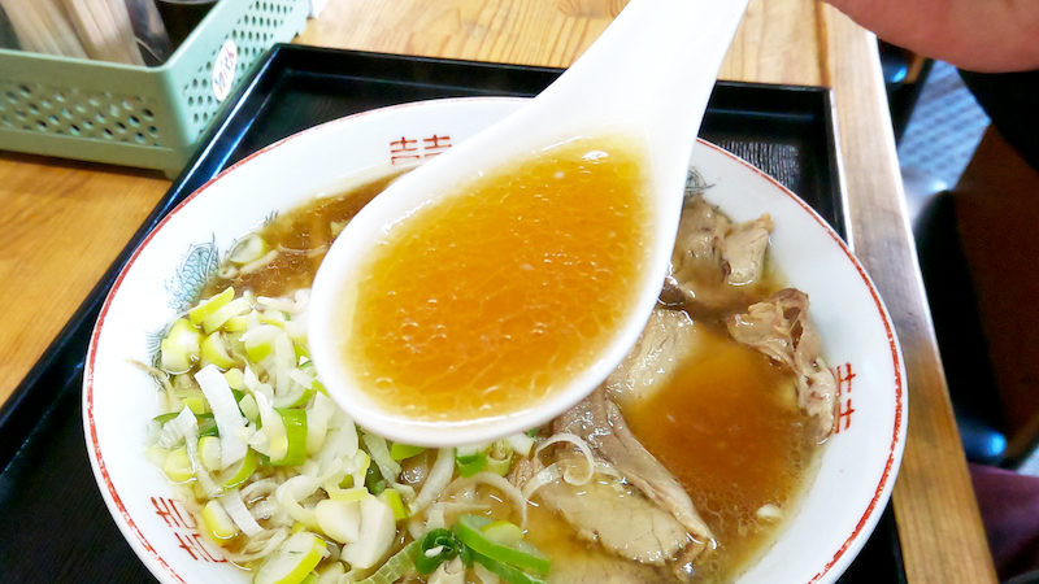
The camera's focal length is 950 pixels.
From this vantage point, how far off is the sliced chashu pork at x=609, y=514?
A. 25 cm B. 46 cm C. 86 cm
A.
